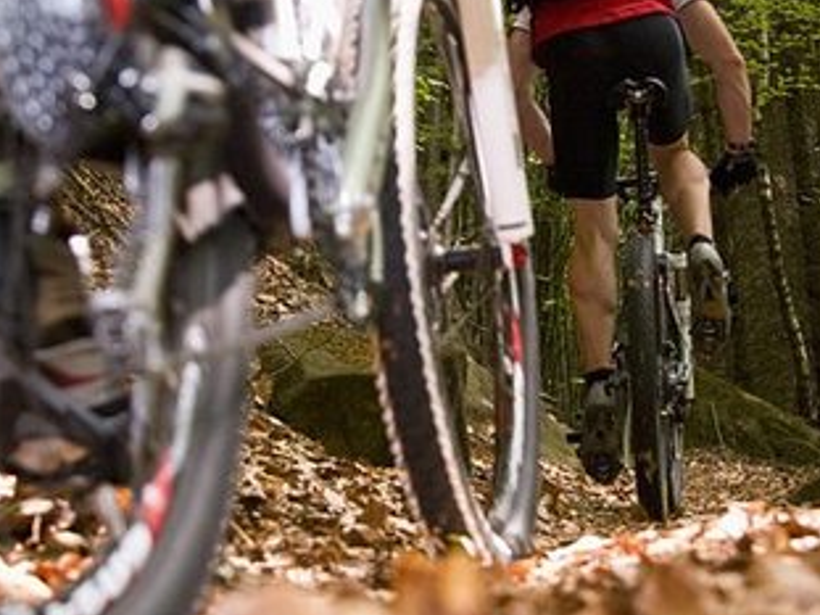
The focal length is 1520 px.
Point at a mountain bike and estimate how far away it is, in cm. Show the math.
Position in the image: (652, 318)
Edge pixels: (636, 80), (663, 518)
Size in the image = √((663 − 636)² + (518 − 80)²) = 439 px
Physical size ≈ 105.3 cm
Depth = focal length × physical size ÷ size in the image = 1520 × 105.3 ÷ 439 = 364.6 cm
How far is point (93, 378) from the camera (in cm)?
155.6
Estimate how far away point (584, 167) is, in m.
3.75
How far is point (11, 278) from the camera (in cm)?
151.9
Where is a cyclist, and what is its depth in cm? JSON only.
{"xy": [589, 135], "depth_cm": 372.6}
